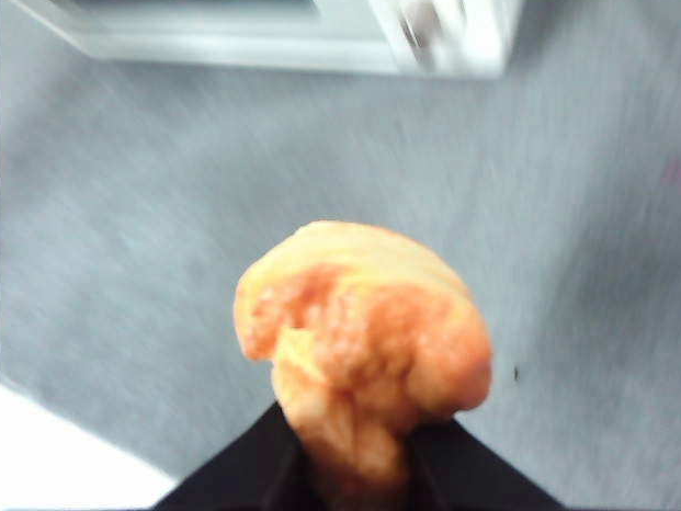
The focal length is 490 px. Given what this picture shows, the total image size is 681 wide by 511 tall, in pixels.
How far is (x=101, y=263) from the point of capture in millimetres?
408

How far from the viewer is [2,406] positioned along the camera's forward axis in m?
0.411

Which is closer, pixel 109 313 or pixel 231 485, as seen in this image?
pixel 231 485

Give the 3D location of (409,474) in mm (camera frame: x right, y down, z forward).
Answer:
(12, 39, 87)

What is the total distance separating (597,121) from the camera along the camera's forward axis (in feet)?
0.916

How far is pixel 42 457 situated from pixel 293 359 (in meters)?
0.393

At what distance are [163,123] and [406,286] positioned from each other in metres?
0.388

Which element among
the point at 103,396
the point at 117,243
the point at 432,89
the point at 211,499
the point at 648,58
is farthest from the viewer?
the point at 117,243

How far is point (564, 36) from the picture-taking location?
0.976ft

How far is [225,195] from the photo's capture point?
0.374 metres

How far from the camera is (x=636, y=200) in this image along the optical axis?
261 mm

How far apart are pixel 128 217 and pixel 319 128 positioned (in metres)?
0.177

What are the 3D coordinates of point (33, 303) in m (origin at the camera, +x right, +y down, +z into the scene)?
(-0.259, 0.040, 0.427)

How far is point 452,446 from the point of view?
0.262 ft

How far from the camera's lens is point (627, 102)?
275mm

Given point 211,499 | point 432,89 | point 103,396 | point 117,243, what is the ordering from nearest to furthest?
point 211,499 < point 432,89 < point 103,396 < point 117,243

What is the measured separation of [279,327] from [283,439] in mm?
19

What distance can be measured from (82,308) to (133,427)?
0.361 ft

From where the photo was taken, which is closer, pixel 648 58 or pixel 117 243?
pixel 648 58

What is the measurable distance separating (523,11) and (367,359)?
0.310 m

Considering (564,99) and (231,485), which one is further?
(564,99)

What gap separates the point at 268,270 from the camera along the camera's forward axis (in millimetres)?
87

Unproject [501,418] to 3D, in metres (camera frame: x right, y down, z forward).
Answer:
(0.086, 0.087, 0.262)
